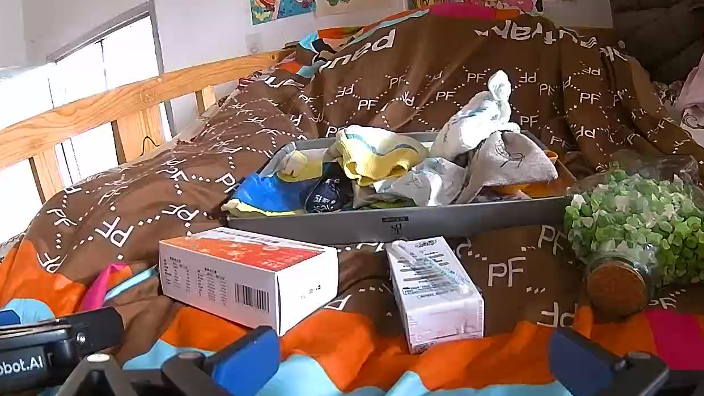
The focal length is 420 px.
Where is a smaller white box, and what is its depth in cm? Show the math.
Location: (435, 288)
Endpoints: (395, 298), (472, 281)
Size in the image = √((472 − 395)² + (298 − 281)²) = 79 px
Actual size ≈ 5.5 cm
Depth = focal length × actual size ÷ size in the image = 420 × 5.5 ÷ 79 = 29.2 cm
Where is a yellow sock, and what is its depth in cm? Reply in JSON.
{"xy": [377, 158], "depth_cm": 48.3}
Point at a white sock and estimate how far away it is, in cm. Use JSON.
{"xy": [474, 121], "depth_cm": 42.8}
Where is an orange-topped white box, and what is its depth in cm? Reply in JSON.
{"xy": [244, 274], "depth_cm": 26.3}
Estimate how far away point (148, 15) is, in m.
1.329
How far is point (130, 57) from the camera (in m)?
1.451
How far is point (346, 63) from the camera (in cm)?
85.0
